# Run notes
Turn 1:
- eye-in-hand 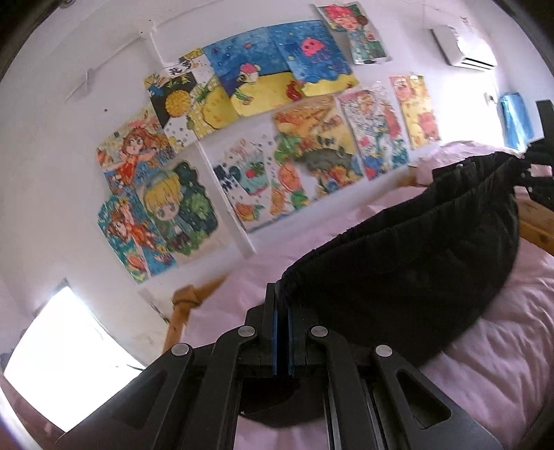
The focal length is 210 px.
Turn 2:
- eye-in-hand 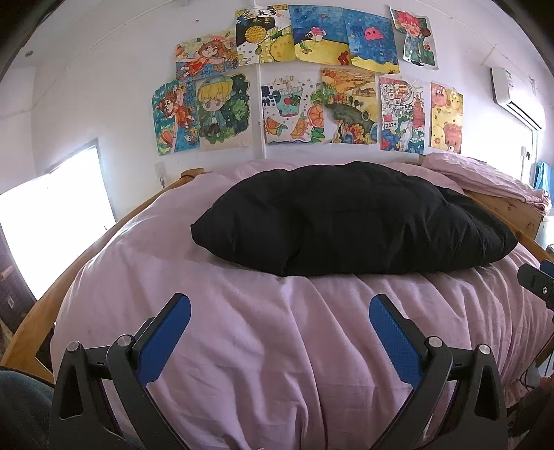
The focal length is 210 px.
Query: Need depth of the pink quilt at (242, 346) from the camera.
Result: approximately 11.9 centimeters
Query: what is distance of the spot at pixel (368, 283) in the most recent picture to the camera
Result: approximately 16.6 centimeters
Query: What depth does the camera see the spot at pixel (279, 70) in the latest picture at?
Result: approximately 66.5 centimeters
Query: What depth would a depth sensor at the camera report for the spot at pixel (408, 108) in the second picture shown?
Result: approximately 60.2 centimeters
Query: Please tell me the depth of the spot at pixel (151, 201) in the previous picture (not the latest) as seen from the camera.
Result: approximately 65.9 centimeters
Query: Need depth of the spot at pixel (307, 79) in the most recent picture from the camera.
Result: approximately 67.8 centimeters
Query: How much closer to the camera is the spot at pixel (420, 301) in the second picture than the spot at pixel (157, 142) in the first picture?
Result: 44.7 centimeters
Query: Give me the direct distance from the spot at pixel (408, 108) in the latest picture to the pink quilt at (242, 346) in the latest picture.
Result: approximately 90.2 centimeters
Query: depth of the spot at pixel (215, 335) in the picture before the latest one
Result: approximately 45.3 centimeters
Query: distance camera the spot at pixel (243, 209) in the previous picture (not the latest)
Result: approximately 73.4 centimeters
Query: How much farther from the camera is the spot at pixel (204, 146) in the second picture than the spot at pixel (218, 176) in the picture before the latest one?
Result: 12.0 centimeters
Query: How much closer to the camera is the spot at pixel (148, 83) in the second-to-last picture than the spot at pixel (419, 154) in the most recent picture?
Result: 18.2 centimeters
